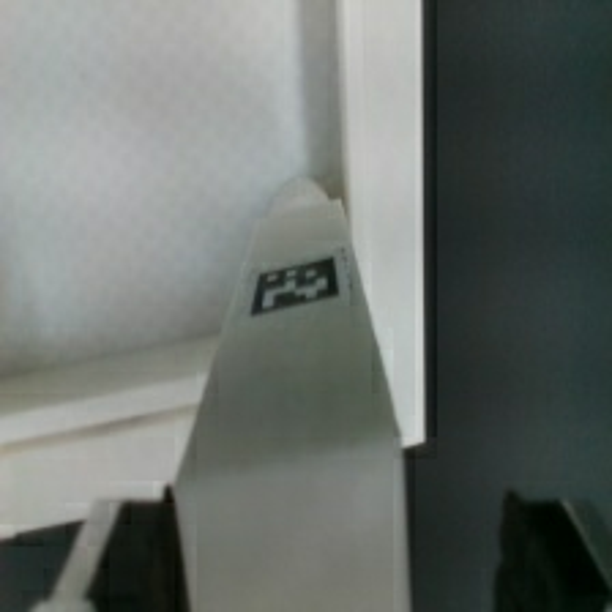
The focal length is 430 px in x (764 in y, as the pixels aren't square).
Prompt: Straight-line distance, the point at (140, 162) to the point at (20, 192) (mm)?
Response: Estimated: 51 mm.

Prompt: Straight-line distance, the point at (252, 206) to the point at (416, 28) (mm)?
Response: Estimated: 77 mm.

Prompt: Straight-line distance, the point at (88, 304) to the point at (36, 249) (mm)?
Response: Estimated: 24 mm.

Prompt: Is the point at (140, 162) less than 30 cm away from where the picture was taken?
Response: yes

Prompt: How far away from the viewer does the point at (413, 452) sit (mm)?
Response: Approximately 212 mm.

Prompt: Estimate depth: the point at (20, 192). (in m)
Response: The camera is 0.180 m from the point at (20, 192).

